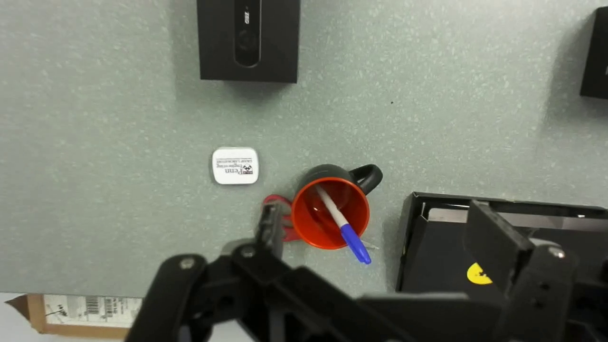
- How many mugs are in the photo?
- There is one mug.
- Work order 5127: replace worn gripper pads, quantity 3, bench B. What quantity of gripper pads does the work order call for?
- 3 gripper pads
- which one closer to camera, the spot at pixel column 444, row 178 or the marker at column 354, row 242? Use a full sentence.
- Of the spot at pixel column 444, row 178 and the marker at column 354, row 242, nearest the camera position is the marker at column 354, row 242.
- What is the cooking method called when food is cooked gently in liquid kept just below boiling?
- Simmering
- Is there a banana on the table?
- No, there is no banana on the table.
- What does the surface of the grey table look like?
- Speckled with lighter flecks
